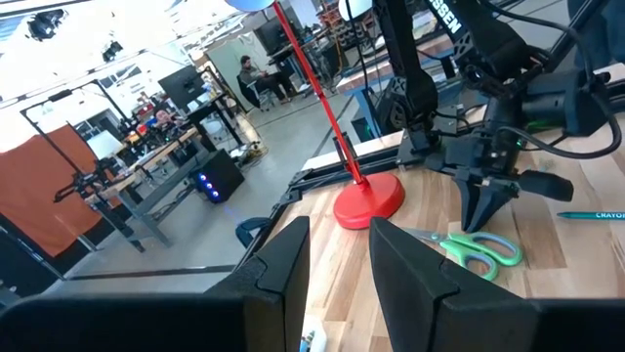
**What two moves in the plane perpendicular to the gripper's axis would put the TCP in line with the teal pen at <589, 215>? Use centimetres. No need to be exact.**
Right: 34 centimeters, then down: 12 centimeters

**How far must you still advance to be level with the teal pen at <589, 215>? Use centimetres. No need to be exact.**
Around 26 centimeters

